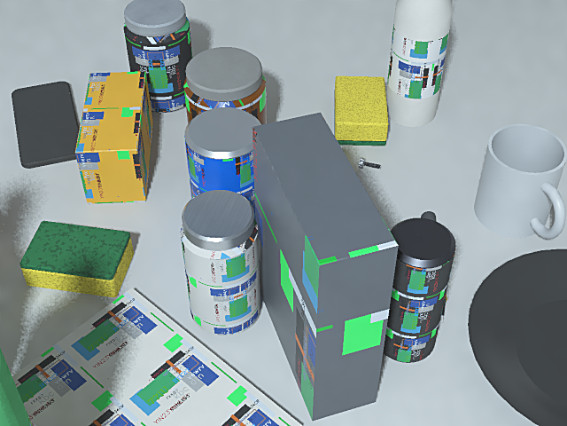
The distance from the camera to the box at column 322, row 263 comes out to 549 mm.
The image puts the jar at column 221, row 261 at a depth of 671 mm.
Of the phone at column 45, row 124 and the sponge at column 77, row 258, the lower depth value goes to the sponge.
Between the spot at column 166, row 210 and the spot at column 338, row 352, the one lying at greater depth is the spot at column 166, row 210.
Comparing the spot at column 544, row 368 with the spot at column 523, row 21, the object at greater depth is the spot at column 523, row 21.
